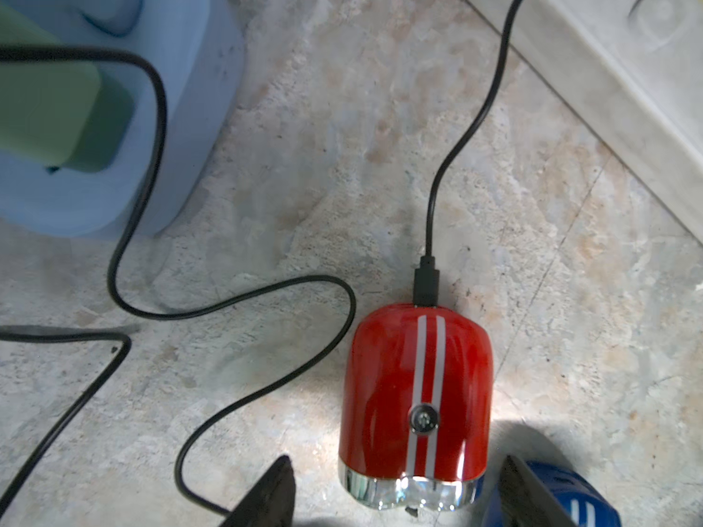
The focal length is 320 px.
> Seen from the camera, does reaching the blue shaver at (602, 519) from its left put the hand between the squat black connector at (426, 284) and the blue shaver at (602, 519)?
yes
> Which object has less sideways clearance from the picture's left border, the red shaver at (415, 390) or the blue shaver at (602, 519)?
the red shaver
